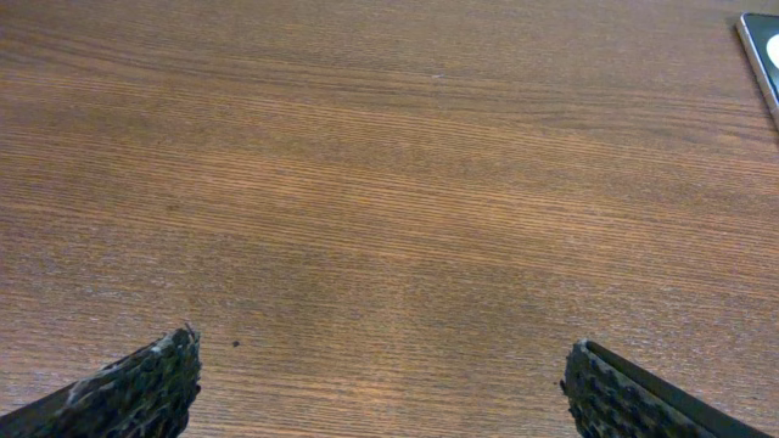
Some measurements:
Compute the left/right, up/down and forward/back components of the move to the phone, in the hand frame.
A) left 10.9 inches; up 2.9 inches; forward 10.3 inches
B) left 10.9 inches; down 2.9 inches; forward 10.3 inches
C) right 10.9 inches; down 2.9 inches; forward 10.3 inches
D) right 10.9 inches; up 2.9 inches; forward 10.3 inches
D
